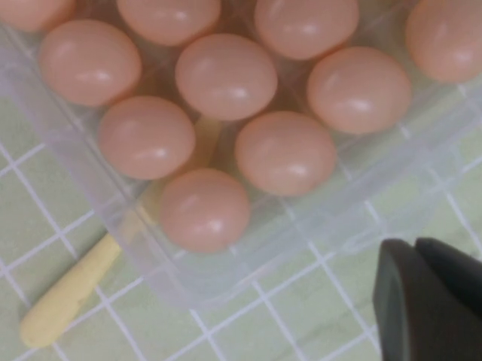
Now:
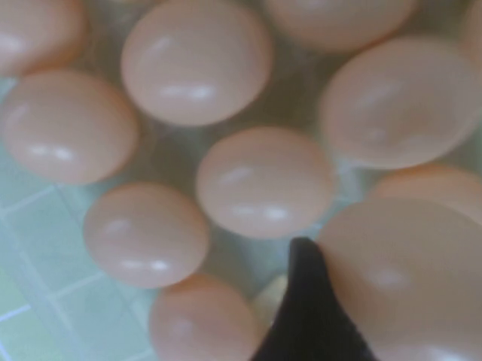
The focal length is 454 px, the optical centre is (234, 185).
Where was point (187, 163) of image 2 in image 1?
[121, 27]
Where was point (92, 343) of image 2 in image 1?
[55, 210]
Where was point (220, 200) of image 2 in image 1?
[145, 15]
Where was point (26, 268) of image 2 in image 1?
out of view
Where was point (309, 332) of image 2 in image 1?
on the gripper
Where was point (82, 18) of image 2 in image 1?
out of view
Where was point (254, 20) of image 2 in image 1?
out of view
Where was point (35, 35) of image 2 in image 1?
out of view
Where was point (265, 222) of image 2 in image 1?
[181, 25]
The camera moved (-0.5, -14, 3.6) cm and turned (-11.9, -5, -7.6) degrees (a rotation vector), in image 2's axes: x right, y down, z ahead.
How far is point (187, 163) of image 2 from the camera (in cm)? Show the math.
In image 1: (121, 27)
Lens distortion: small
Corrected for the turn = (121, 27) rotated by (11.9, 5, 7.6) degrees = (183, -97)
Parallax in y = -97 − 163 = -260 px
Pixels from centre = -97 − 185 = -282 px
Depth = (focal length × move down − pixels from centre × move ahead) ÷ parallax = (454 × (-14) − (-282) × 3.6) ÷ (-260) = (-6356 − (-1015.2)) ÷ (-260) = -5340.8 ÷ (-260) = 20.5 cm
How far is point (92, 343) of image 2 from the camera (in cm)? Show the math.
In image 1: (55, 210)
Lens distortion: small
Corrected for the turn = (55, 210) rotated by (11.9, 5, 7.6) degrees = (102, 95)
Parallax in y = 95 − 343 = -248 px
Pixels from centre = 95 − 185 = -90 px
Depth = (focal length × move down − pixels from centre × move ahead) ÷ parallax = (454 × (-14) − (-90) × 3.6) ÷ (-248) = (-6356 − (-324)) ÷ (-248) = -6032 ÷ (-248) = 24.3 cm
